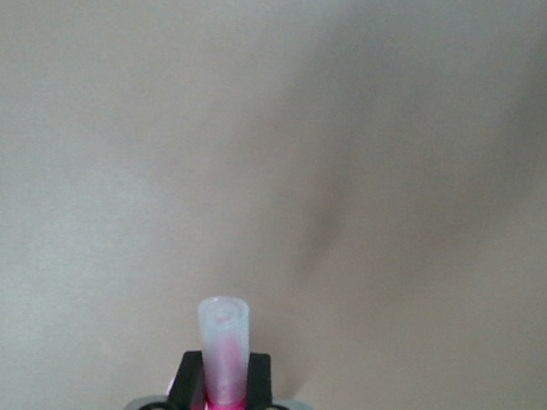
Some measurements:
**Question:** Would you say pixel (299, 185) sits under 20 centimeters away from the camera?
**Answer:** No.

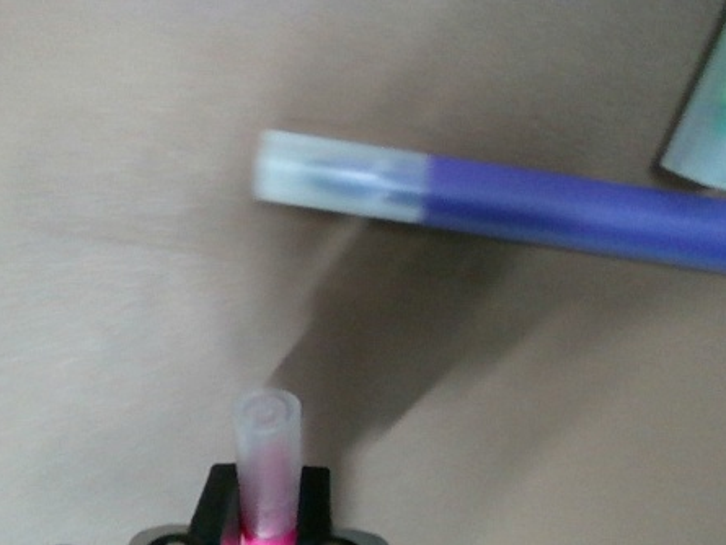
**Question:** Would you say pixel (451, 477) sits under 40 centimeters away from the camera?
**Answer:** Yes.

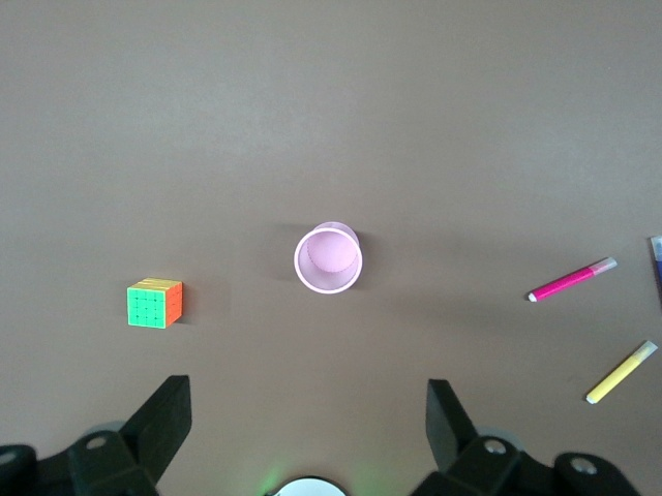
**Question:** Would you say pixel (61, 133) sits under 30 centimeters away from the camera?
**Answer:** No.

